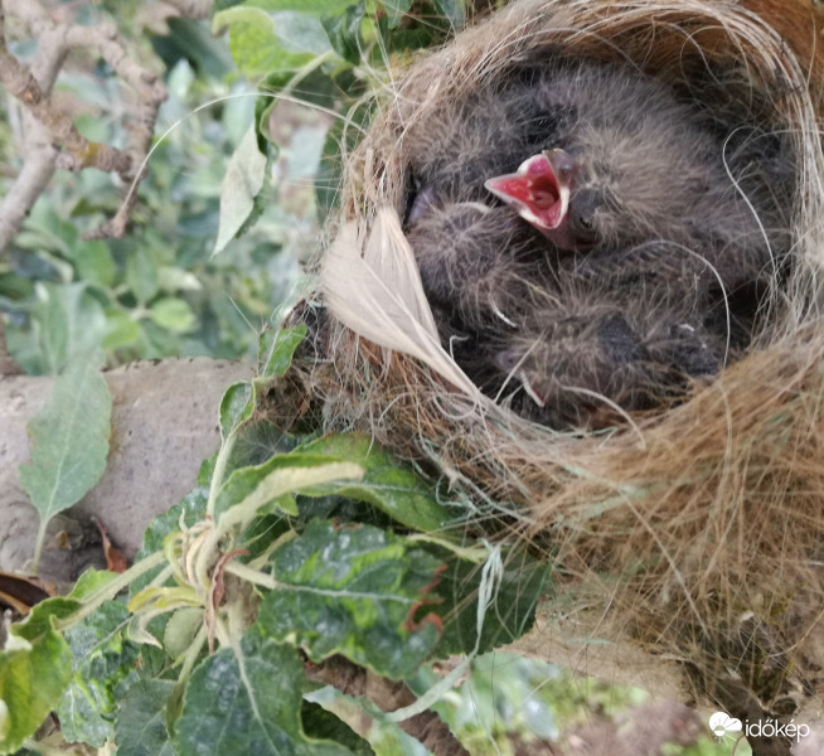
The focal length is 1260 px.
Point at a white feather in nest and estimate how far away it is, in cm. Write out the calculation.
Pixel: (386, 294)
Edge pixels: (340, 231), (476, 400)
Span in pixels = √((476 − 340)² + (400 − 231)²) = 217 px
Physical span ≈ 3.7 cm
Distance from the camera = focal length × physical span / span in pixels = 1260 × 3.7 / 217 = 21.5 cm
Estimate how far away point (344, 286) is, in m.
0.215
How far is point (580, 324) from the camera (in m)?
0.220
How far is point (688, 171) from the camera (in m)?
0.230
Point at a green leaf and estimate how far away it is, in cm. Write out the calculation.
Pixel: (354, 597)
Edge pixels: (272, 571), (439, 625)
Span in pixels = √((439 − 272)² + (625 − 571)²) = 176 px
Physical span ≈ 2.5 cm
Distance from the camera = focal length × physical span / span in pixels = 1260 × 2.5 / 176 = 17.9 cm
